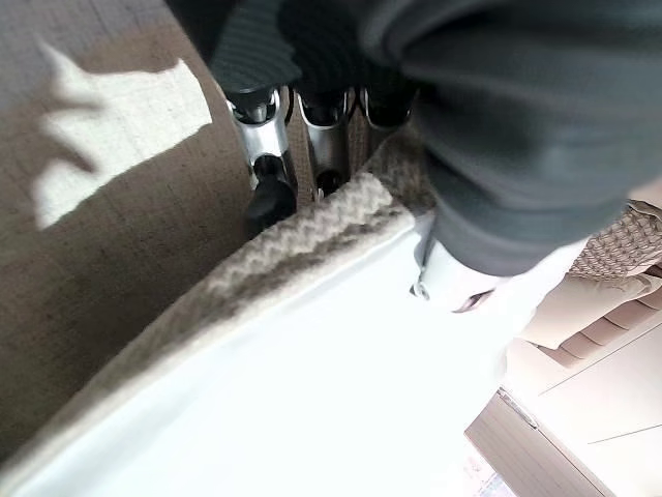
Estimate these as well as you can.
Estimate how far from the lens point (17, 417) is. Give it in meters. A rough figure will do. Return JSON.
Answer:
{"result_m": 0.16}
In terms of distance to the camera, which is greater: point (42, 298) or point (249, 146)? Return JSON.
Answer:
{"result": "point (42, 298)"}
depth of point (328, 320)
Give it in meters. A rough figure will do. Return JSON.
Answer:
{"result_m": 0.09}
